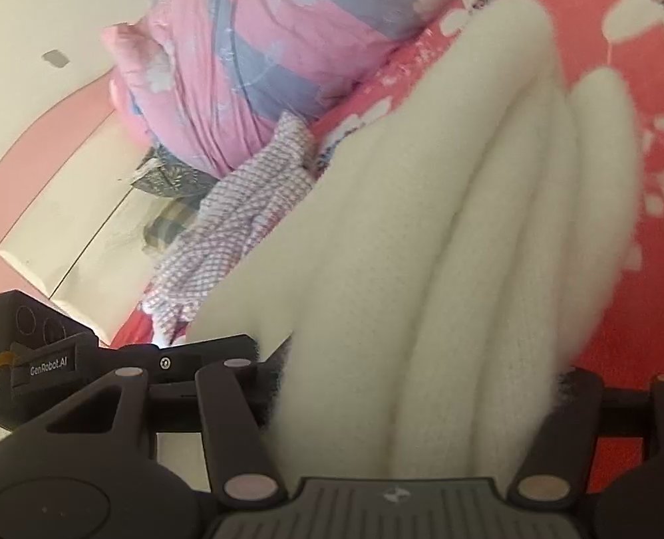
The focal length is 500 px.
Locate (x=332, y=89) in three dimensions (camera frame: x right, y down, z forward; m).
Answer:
(-0.003, -0.387, 1.030)

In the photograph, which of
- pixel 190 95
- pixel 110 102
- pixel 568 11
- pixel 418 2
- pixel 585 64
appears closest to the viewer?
pixel 585 64

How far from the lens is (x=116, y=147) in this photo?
127.0 cm

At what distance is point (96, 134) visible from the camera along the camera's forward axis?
1.25 metres

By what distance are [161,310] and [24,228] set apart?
0.63 meters

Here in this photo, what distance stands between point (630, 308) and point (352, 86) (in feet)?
3.09

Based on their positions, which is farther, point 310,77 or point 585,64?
point 310,77

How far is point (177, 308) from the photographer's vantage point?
0.80 metres

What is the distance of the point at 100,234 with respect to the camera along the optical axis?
3.968ft

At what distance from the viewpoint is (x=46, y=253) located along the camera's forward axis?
1143 millimetres

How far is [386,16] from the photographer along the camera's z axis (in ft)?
2.97

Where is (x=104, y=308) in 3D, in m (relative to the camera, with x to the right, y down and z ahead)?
(-0.587, 0.106, 1.190)

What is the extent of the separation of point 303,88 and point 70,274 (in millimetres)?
745

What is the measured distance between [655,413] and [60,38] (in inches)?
66.51

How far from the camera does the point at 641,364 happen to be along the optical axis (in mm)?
190

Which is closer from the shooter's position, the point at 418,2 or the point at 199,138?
the point at 418,2

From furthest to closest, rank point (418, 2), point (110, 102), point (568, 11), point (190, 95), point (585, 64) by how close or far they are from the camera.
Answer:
point (110, 102) → point (190, 95) → point (418, 2) → point (568, 11) → point (585, 64)

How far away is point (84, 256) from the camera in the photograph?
1.18 meters

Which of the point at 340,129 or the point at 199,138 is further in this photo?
the point at 199,138

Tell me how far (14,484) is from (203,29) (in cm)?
110.2

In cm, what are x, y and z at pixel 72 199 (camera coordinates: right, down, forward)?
(-69.5, -17.0, 119.5)

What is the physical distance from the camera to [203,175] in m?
1.14

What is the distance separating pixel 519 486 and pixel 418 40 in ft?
3.26
